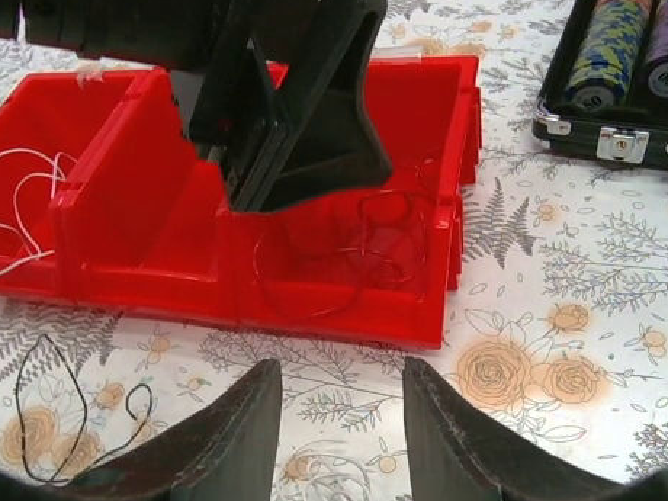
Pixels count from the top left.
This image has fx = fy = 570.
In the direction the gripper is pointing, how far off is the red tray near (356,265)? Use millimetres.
~178 millimetres.
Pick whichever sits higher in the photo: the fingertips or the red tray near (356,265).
The red tray near (356,265).
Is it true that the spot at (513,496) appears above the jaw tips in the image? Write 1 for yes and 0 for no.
0.
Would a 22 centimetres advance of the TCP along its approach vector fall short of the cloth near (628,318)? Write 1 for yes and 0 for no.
0
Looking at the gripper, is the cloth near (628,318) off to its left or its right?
Right.
